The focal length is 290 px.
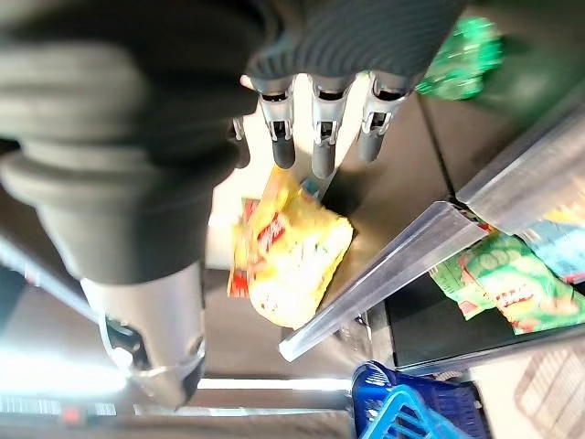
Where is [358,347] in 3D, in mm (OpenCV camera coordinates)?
(335, 480, 1225)

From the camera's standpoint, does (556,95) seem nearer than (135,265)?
No

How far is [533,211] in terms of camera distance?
19.4cm

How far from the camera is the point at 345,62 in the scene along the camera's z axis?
0.079 m

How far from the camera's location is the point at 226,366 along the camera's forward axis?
1.021 metres

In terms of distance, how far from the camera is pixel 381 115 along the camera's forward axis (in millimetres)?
134

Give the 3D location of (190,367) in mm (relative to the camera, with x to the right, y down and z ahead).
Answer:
(-24, 37, 80)

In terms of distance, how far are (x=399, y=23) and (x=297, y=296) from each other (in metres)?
0.471

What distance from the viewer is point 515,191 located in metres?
0.191

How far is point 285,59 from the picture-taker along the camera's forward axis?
75mm

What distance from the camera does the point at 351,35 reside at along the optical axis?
0.232 feet

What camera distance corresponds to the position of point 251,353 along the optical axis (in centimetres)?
106.8

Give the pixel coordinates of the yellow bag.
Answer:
(290, 251)

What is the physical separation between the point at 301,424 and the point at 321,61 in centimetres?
118.2

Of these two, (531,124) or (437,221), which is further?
(437,221)

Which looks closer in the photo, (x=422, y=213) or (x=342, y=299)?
(x=422, y=213)

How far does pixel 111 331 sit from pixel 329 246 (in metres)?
0.394
